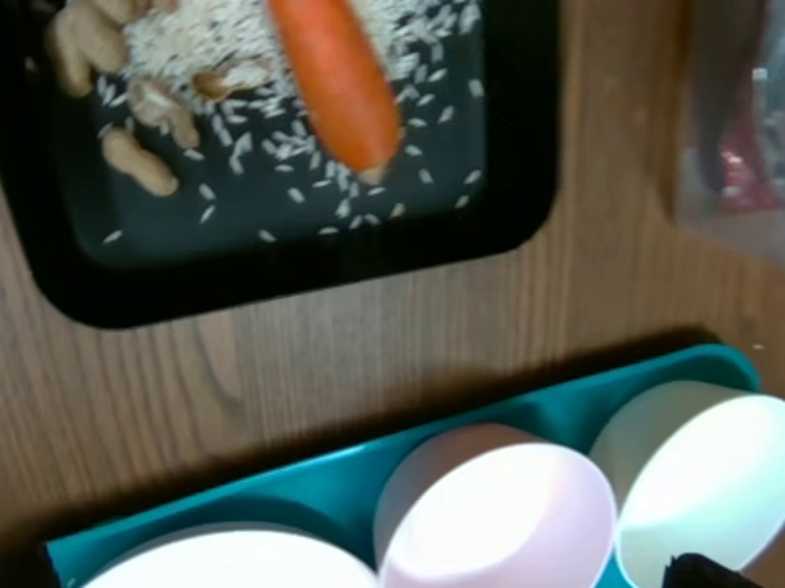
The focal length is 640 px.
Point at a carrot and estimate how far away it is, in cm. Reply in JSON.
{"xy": [344, 86], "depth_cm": 20.9}
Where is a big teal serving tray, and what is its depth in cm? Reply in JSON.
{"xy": [317, 495], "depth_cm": 30.0}
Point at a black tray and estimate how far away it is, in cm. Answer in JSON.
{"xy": [178, 270], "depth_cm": 24.2}
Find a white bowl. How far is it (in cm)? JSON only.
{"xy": [700, 450], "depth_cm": 34.4}
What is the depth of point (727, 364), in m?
0.332
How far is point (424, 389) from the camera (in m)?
0.301
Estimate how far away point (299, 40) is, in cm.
20.6
